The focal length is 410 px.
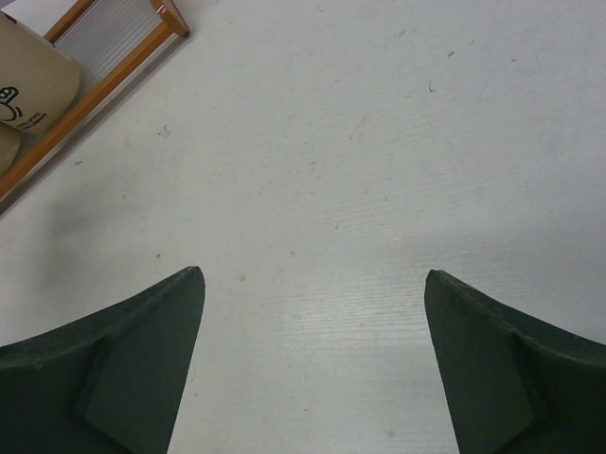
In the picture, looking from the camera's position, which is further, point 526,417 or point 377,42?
point 377,42

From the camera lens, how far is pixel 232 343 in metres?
0.297

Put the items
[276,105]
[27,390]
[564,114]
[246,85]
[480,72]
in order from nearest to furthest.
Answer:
[27,390] < [564,114] < [480,72] < [276,105] < [246,85]

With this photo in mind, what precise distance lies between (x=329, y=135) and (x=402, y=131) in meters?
0.057

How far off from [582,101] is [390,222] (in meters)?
0.134

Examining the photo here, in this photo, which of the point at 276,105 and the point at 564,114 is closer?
the point at 564,114

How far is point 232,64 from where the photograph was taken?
0.388 meters

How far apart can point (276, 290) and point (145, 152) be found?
8.44 inches

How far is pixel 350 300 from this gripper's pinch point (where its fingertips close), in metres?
0.123

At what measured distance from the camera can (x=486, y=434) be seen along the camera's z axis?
0.093m

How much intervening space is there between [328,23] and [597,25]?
0.198 meters

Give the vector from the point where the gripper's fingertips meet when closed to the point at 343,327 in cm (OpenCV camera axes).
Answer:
(2.2, 4.6, 11.3)

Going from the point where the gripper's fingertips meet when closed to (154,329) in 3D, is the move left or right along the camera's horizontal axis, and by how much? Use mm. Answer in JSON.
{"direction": "left", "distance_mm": 42}

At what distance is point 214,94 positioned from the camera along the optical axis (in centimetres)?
38.7

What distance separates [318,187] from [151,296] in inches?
8.00

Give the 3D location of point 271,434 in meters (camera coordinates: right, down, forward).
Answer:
(-0.020, 0.133, 0.263)

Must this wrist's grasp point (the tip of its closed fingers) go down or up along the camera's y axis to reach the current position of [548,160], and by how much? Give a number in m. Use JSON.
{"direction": "up", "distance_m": 0.057}

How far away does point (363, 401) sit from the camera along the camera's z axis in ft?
0.796

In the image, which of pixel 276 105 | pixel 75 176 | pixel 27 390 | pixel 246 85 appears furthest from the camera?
pixel 75 176

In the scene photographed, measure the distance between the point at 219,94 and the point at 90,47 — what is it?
227 mm

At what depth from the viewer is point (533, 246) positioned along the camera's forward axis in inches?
8.80

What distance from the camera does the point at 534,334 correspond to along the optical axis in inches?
3.29

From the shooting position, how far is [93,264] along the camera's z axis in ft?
1.296

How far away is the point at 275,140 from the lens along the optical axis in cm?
33.5

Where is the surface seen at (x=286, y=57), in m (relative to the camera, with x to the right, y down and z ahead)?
(-0.014, -0.148, 0.358)

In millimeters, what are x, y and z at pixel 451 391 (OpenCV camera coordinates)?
(44, 49, 119)

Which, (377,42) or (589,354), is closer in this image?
(589,354)
